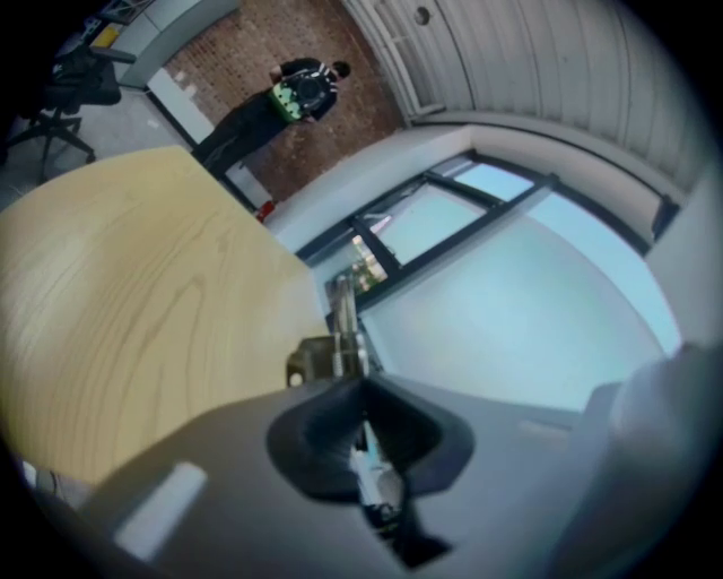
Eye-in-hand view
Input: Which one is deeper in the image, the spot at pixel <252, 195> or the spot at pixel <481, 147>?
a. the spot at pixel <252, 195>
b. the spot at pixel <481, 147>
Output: a. the spot at pixel <252, 195>
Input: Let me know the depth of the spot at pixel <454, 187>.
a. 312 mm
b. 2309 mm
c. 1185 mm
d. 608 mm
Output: c. 1185 mm
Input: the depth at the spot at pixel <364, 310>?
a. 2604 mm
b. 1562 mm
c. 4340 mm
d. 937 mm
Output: d. 937 mm
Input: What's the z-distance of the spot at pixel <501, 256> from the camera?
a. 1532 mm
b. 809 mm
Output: b. 809 mm
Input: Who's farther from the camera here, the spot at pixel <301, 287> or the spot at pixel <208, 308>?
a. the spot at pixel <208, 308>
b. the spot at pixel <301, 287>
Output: b. the spot at pixel <301, 287>
